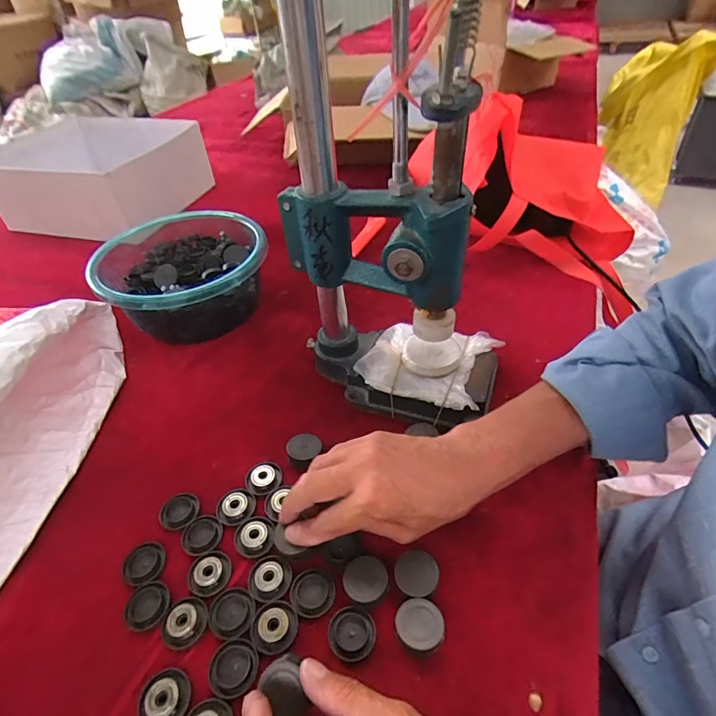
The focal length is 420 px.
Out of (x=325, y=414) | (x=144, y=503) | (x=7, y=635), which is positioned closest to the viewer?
(x=7, y=635)

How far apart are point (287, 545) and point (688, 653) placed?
0.294 m

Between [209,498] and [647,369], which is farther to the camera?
[209,498]

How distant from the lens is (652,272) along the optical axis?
1282 millimetres

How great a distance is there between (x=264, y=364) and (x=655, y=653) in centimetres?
44.6

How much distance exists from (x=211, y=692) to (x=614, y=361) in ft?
1.231

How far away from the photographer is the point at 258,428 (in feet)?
1.405

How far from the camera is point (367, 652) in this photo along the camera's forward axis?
0.281m

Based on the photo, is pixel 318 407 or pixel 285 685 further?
pixel 318 407

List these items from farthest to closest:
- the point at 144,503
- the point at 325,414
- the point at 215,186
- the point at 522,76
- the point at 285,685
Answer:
the point at 522,76, the point at 215,186, the point at 325,414, the point at 144,503, the point at 285,685

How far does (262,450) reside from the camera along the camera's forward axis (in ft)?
1.332

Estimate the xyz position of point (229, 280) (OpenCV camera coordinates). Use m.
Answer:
(-0.146, -0.088, 0.481)

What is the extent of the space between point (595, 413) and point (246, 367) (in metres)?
0.358

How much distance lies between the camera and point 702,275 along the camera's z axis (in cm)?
34.2

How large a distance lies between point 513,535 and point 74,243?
83.0 centimetres

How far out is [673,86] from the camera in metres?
1.432

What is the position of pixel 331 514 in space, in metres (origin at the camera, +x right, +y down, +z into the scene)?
(-0.019, 0.113, 0.298)

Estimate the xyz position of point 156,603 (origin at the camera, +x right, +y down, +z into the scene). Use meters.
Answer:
(-0.152, 0.185, 0.310)

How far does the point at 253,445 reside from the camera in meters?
0.412

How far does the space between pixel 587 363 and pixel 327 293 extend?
0.790ft

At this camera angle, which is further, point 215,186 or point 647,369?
point 215,186

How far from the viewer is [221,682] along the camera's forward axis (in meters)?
0.271

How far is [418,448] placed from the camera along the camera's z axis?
1.029 ft
